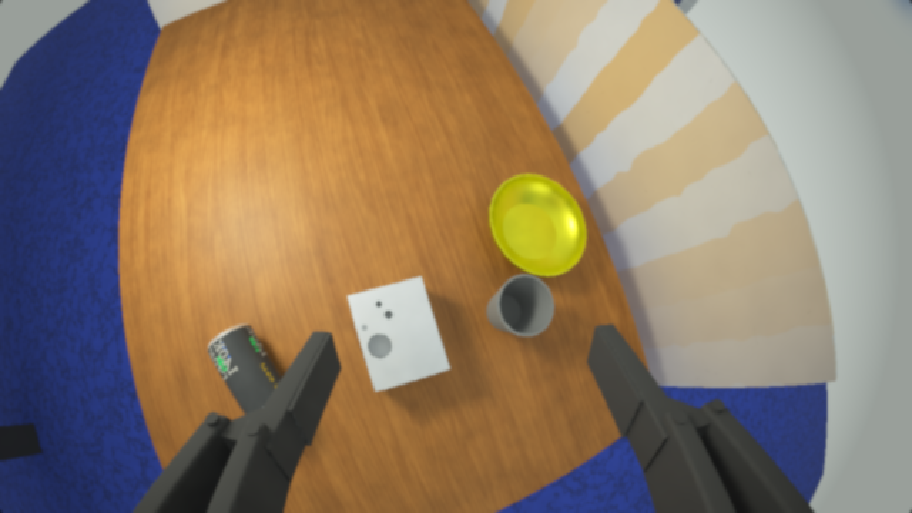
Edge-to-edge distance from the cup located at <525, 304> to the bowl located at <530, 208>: 22 millimeters
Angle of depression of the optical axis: 70 deg
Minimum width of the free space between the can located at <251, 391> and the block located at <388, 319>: 111 millimeters
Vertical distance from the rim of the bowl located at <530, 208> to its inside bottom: 40 millimeters
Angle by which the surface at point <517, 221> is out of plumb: 90 deg
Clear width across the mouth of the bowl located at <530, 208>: 166 millimeters
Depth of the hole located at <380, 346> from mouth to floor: 29 millimeters
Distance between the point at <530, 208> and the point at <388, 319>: 306 millimeters
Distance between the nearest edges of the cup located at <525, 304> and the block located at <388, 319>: 78 millimeters
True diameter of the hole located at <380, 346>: 30 millimeters
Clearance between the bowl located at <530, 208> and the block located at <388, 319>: 124 millimeters
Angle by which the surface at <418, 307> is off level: 0 deg
